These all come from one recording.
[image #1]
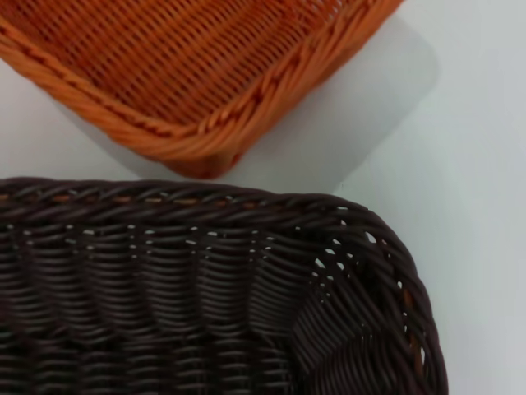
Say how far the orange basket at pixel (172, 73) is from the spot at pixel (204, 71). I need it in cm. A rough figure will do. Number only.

2

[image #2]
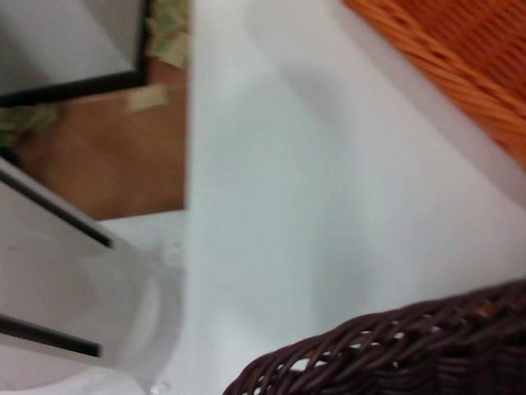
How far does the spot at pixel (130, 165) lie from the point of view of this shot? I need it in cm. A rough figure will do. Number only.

101

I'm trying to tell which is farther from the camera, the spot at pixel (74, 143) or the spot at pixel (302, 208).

spot at pixel (74, 143)

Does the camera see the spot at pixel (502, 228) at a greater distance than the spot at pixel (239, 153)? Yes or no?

No.

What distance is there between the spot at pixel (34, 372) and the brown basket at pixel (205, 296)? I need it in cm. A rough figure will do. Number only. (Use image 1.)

9

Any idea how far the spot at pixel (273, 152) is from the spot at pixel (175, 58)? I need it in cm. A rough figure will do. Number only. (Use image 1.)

9

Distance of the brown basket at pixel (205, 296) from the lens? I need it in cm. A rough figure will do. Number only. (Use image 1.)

24

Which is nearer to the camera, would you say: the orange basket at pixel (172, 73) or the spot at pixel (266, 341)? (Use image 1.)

spot at pixel (266, 341)

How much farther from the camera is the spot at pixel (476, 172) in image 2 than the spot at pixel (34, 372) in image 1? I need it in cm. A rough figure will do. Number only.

5

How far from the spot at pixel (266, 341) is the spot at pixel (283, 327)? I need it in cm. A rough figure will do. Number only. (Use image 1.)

1

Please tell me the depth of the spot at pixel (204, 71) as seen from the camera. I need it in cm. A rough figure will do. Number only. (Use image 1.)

31

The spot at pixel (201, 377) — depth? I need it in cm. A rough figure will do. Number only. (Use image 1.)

24

